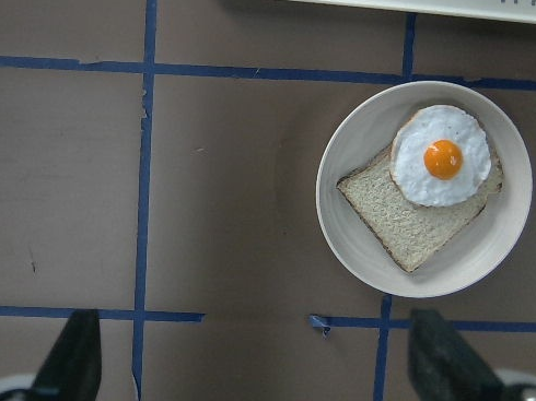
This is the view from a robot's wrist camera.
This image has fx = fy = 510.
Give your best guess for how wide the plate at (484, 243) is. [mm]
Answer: 199 mm
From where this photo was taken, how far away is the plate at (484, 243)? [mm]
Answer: 479 mm
